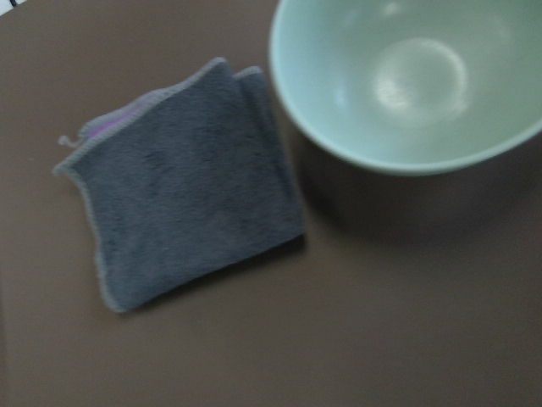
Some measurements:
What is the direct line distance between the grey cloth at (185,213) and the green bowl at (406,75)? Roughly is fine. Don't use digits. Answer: Six inches.
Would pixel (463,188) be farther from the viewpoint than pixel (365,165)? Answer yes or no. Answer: Yes.
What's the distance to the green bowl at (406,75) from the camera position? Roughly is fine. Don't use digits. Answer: Nine inches.
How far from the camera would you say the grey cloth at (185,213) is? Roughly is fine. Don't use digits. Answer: Nine inches.
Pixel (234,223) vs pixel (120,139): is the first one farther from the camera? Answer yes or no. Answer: No.
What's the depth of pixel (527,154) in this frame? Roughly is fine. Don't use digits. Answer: Eight inches.
